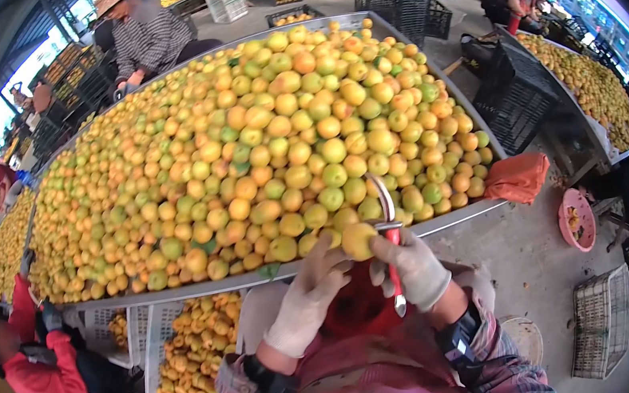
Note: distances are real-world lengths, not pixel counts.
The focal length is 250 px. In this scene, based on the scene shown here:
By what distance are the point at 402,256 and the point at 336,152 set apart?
0.271 m

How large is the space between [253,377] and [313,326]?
107mm

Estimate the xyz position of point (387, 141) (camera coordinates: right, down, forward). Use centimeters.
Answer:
(14.5, -11.0, 46.4)

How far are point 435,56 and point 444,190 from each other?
1.548 m

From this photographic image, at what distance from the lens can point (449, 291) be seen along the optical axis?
0.255 metres

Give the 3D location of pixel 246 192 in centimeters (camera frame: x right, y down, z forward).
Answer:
(-14.3, -0.8, 50.7)

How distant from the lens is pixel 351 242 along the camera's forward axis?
0.953 feet

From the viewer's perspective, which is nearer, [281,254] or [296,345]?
[296,345]

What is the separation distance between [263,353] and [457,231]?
0.914 m

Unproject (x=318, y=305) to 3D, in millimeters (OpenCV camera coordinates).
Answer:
(5, 127, 266)

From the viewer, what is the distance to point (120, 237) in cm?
52.3

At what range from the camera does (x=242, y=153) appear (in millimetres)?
510

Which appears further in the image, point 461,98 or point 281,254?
point 461,98

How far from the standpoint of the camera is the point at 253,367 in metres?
0.251

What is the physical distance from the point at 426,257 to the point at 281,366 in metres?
0.226

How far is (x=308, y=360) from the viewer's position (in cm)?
39.6

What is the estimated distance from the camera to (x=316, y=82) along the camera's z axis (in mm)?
475

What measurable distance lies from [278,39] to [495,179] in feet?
1.955

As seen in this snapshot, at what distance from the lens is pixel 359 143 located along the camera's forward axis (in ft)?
1.554

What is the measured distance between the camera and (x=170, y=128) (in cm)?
61.7

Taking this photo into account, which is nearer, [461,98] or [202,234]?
[202,234]

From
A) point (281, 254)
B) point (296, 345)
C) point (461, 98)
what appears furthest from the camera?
point (461, 98)

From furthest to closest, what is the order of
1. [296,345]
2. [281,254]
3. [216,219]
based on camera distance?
[216,219] → [281,254] → [296,345]
